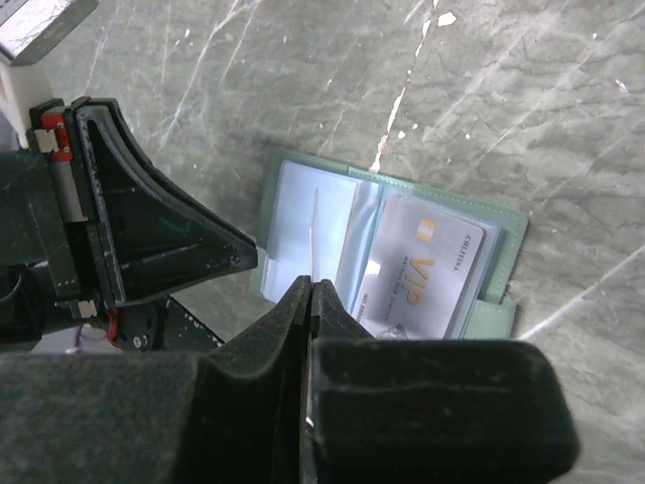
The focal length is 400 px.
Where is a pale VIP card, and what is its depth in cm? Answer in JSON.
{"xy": [424, 251], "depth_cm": 20.2}
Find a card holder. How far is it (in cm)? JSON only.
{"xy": [491, 320], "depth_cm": 19.1}
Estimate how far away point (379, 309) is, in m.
0.22
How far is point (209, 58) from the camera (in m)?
0.29
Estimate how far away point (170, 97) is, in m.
0.32
